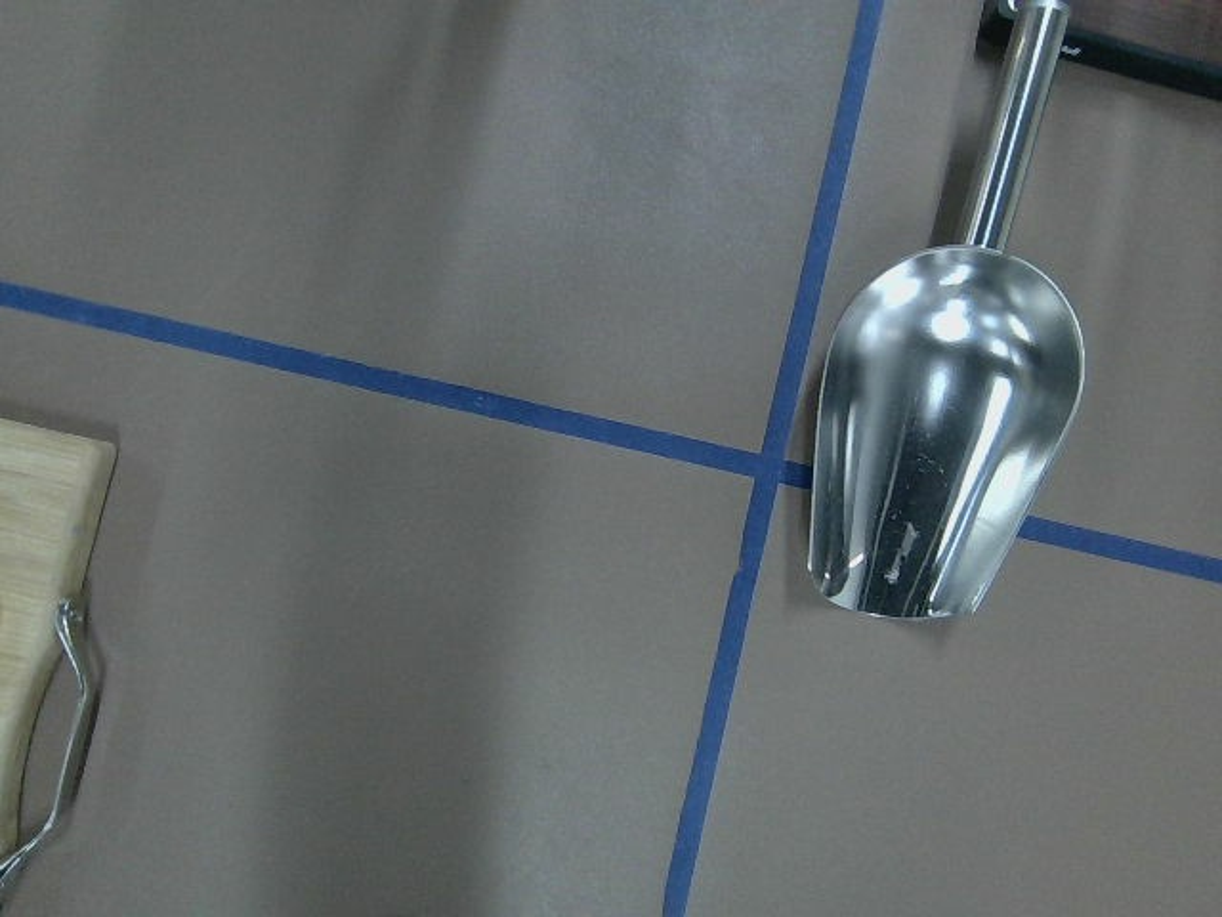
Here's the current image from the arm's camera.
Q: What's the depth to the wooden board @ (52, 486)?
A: 34 cm from the camera.
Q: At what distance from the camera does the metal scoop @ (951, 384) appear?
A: About 33 cm.
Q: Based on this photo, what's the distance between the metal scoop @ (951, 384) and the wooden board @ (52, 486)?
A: It comes to 34 cm.
